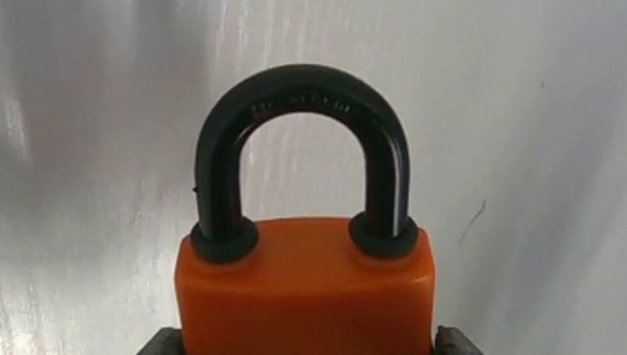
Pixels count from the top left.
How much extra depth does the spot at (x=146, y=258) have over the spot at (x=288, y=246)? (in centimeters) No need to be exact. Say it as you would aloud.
Four centimetres.

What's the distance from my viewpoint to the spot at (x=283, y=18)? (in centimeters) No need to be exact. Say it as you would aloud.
Fifteen centimetres.

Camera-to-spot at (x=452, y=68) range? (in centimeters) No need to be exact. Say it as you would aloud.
Twenty centimetres.

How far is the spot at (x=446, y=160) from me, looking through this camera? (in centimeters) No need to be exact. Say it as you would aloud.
Twenty-two centimetres.

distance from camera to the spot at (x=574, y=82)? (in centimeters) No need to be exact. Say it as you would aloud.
Twenty-four centimetres.

